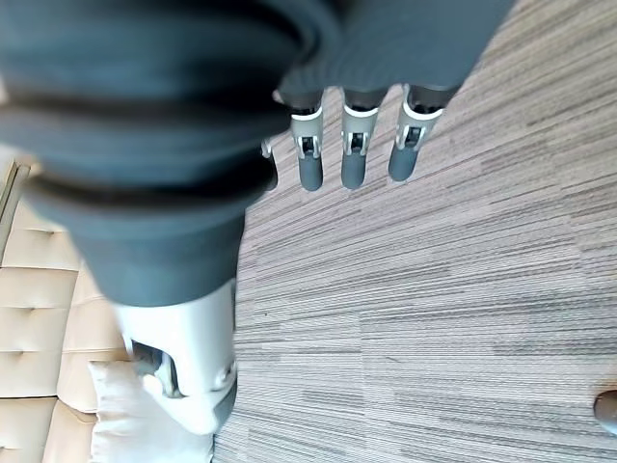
the spot at (241, 422) depth value (mm): 1007
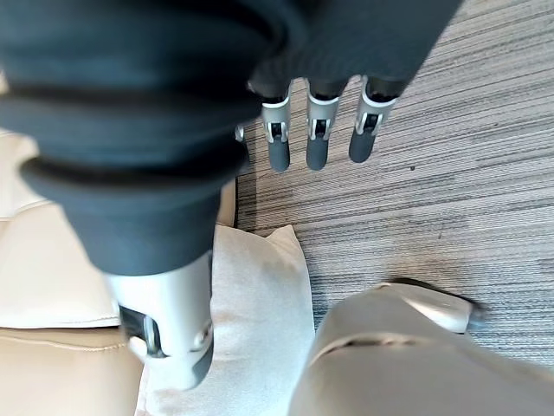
the spot at (55, 402) depth value (mm): 383
